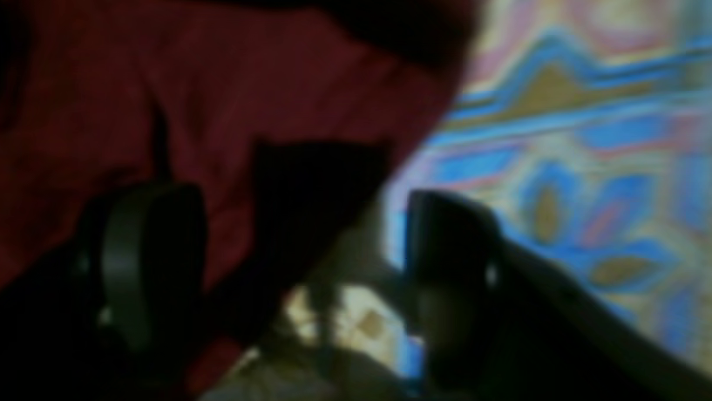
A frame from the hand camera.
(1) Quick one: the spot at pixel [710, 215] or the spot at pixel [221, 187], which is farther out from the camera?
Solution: spot at pixel [710, 215]
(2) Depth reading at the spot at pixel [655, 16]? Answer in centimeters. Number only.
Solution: 13.4
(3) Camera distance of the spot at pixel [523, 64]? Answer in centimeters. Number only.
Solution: 13.2
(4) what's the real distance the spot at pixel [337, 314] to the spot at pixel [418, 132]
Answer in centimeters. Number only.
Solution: 5.7
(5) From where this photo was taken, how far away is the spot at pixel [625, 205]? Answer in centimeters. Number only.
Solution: 14.5
